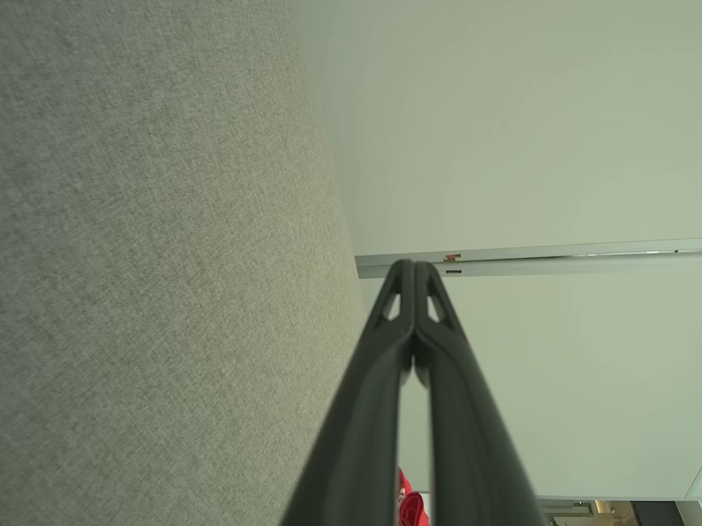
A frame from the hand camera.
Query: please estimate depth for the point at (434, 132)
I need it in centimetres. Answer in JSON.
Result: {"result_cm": 64.9}
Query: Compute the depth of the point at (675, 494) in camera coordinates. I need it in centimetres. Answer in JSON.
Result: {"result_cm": 102.4}
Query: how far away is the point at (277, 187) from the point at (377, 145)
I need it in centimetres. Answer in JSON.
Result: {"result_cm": 45.3}
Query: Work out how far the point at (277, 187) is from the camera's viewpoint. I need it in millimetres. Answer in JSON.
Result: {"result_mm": 274}
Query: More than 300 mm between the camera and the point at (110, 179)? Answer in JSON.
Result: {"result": false}
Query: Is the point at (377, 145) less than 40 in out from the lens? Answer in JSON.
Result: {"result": true}
